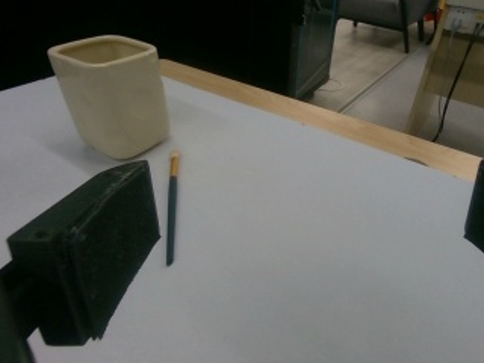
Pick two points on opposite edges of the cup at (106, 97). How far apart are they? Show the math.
Real span ≈ 9.6 cm
Edges: (69, 107), (163, 84)
Apparent span = √((163 - 69)² + (107 - 84)²) = 97 px
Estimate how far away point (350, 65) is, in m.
2.798
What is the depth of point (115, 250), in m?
0.072
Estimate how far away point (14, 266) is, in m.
0.057
